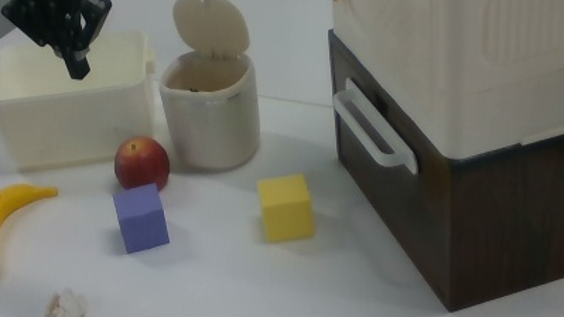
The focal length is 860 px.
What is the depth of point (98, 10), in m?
0.87
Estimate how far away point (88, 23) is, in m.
0.88
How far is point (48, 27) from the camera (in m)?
0.90
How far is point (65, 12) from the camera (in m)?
0.89
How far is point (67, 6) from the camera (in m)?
0.88
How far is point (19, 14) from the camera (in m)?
0.91
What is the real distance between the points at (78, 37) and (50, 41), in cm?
3.4
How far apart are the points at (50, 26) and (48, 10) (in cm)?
2.6
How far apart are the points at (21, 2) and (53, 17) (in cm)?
4.1
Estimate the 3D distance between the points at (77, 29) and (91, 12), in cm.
5.7
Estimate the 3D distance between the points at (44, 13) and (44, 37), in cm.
3.7
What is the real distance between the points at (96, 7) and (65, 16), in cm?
4.1
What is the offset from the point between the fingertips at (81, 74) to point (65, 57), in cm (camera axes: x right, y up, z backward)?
-1.2, 1.6, 2.5
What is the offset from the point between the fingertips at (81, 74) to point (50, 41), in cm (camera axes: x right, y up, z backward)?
-2.7, 3.2, 3.3
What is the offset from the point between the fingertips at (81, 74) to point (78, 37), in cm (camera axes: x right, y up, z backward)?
0.5, 3.6, 4.3
